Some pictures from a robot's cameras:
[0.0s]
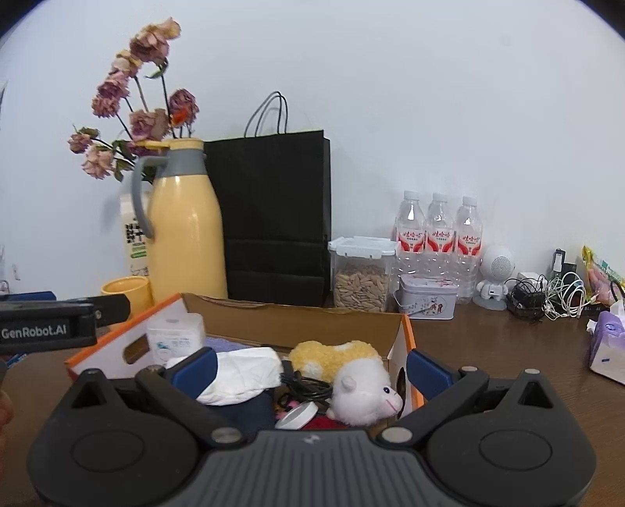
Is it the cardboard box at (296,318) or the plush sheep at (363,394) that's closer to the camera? The plush sheep.
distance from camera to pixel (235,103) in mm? 564 millimetres.
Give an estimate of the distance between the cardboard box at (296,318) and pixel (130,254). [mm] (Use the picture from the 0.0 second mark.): 389 millimetres.
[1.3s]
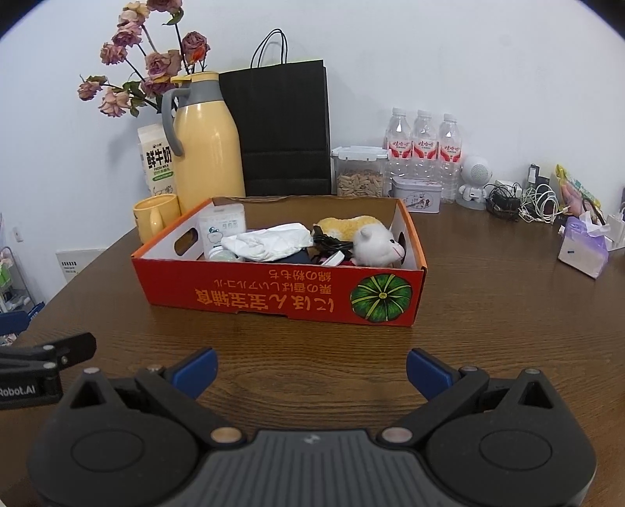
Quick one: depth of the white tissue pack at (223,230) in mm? 370 millimetres.
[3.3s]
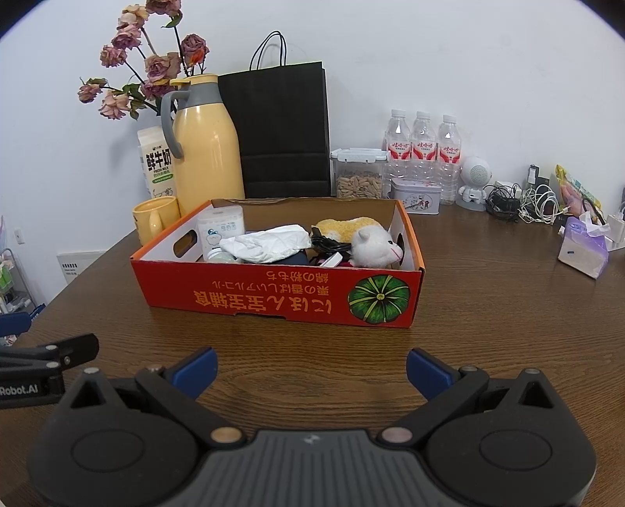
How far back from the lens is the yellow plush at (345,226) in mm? 390 millimetres.
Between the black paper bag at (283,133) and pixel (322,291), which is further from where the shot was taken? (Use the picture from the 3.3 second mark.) The black paper bag at (283,133).
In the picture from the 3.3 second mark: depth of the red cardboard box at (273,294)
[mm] 290 millimetres.
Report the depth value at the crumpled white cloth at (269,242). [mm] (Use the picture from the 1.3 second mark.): 343 millimetres.
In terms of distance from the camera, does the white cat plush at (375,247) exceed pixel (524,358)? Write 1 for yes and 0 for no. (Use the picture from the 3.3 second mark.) 1
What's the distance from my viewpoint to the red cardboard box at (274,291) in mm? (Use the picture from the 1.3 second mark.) 288 millimetres.
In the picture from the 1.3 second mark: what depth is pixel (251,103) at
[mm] 533 millimetres.
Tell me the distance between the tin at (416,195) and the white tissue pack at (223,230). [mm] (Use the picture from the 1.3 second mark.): 412 millimetres.
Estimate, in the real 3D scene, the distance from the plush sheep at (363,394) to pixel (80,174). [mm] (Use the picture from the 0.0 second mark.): 1038 millimetres.
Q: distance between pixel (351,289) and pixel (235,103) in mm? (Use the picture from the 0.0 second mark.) 499 millimetres.
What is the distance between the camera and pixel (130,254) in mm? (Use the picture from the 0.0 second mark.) 512 millimetres.
